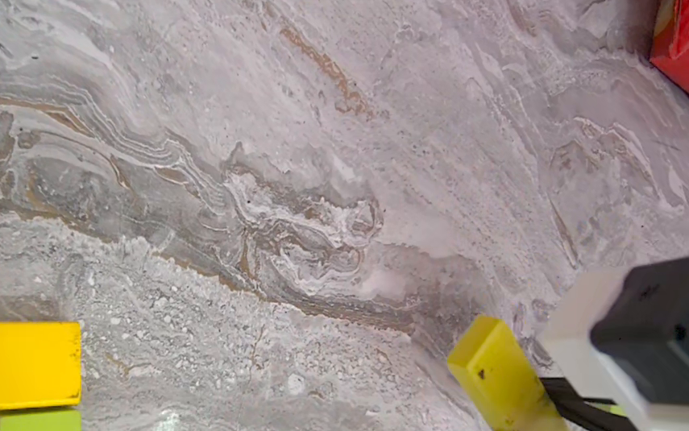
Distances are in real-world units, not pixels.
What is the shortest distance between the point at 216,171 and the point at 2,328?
0.404 feet

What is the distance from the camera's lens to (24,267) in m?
0.191

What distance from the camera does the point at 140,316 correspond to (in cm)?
21.9

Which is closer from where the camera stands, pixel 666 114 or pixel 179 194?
pixel 179 194

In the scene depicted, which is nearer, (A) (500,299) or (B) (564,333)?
(B) (564,333)

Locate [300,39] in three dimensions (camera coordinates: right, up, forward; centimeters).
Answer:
(-2.8, 8.7, 31.3)

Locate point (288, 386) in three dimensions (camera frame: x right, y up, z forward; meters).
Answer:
(-0.028, -0.080, 0.264)

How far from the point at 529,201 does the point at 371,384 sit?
191mm

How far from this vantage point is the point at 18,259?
0.190m

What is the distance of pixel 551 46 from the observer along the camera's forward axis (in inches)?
18.95

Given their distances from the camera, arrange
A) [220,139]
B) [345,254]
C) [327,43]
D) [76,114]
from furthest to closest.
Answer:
[327,43] → [345,254] → [220,139] → [76,114]

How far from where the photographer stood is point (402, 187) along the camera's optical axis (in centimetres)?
34.5

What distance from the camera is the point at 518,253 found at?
41.1 centimetres

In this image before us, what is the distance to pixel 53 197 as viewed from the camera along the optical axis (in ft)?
0.672

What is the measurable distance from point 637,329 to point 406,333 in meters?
0.163

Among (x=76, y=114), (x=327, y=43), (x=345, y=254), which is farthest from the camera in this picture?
(x=327, y=43)

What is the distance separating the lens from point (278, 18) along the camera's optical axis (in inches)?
12.05

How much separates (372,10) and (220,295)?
194 mm

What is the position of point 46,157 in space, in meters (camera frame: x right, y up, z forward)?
(-0.121, 0.023, 0.206)

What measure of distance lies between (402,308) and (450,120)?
12.5cm

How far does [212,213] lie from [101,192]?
5.4 cm

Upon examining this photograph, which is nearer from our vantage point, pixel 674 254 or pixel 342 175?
pixel 342 175

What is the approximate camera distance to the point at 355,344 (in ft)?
0.979
